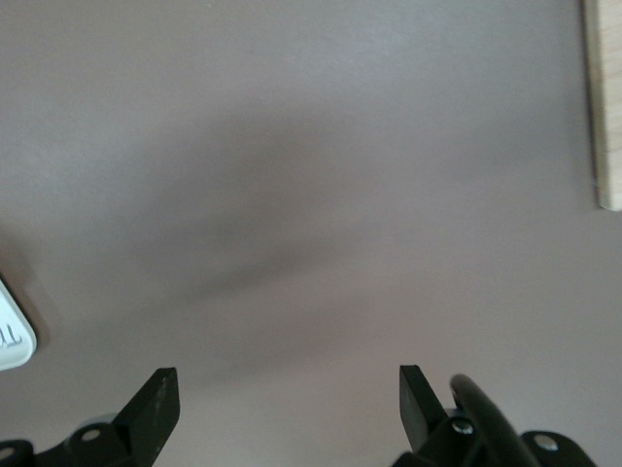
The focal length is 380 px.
What's the distance from my viewpoint to pixel (9,159), in cm?
Answer: 32.9
What's the distance from my viewpoint to pixel (527,259), in cm?
Answer: 35.8
What's the distance from my viewpoint to pixel (75,176), in cm?
Answer: 33.4
What's the distance from my viewpoint to pixel (213,285), in cm?
Answer: 37.1
